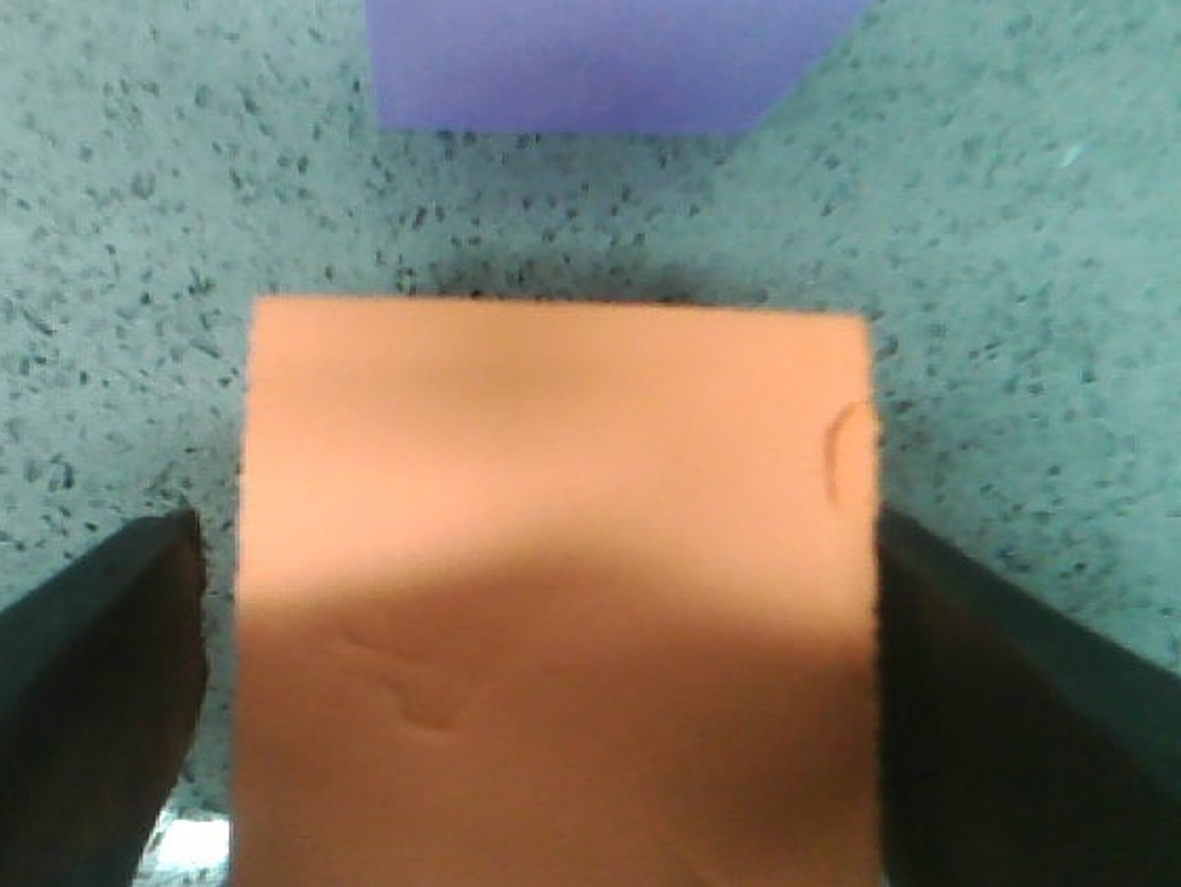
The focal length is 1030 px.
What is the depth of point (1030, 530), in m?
0.164
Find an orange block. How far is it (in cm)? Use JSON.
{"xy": [557, 574], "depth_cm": 9.9}
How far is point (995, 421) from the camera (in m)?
0.166
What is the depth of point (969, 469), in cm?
16.5
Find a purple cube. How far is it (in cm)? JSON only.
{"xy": [539, 5], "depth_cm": 12.3}
